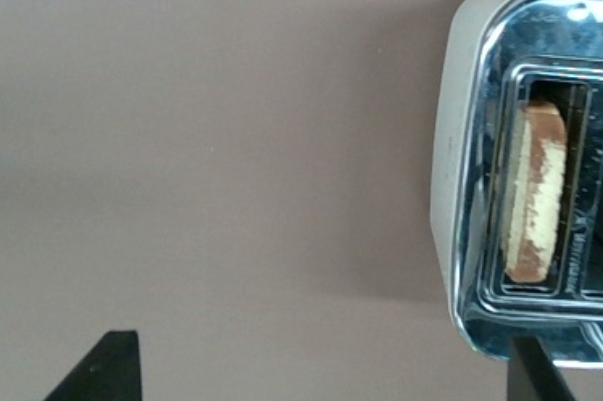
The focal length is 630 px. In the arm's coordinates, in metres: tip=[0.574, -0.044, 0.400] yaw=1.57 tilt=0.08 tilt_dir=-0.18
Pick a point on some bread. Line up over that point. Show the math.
Bread: pixel (534, 184)
Where the gripper would land: (361, 103)
Offset right in the picture ≈ 0.099 m
Offset up in the picture ≈ -0.009 m
Picture right, in the arm's axes = (cos(yaw), sin(yaw)) = (cos(1.57), sin(1.57)) = (0.001, 1.000)
Picture up, in the arm's axes = (-sin(yaw), cos(yaw)) = (-1.000, 0.001)
Move = offset right × picture right + offset up × picture up = 0.099 × (0.001, 1.000) + (-0.009) × (-1.000, 0.001) = (0.009, 0.099) m
Target = tip + move = (0.574, -0.044) + (0.009, 0.099) = (0.583, 0.055) m
Distance to move = √(0.009² + 0.099²) = 0.099 m
Lined up already (within 0.02 m)? 0.099 ≥ 0.02, so no
